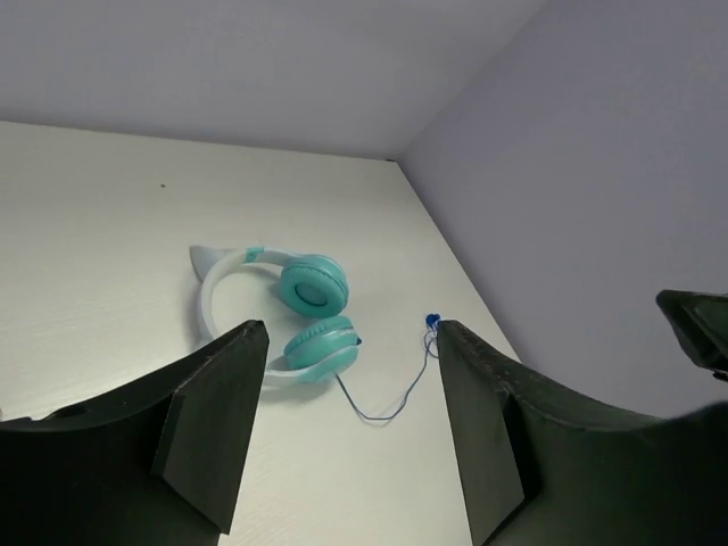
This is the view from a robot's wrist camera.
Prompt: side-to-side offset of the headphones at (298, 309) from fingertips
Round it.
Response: Something like 0.08m to the left.

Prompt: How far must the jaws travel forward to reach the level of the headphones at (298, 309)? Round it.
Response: Around 0.25m forward.

